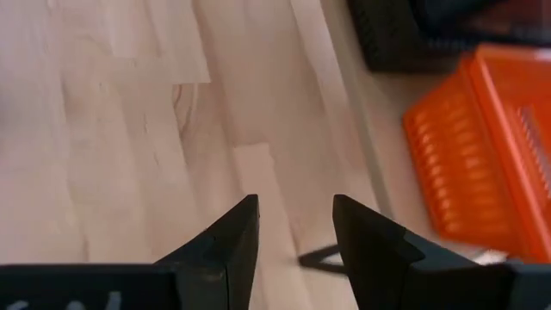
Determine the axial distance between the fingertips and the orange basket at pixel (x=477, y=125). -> roughly 5.0 cm
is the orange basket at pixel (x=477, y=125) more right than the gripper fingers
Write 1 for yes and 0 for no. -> 1
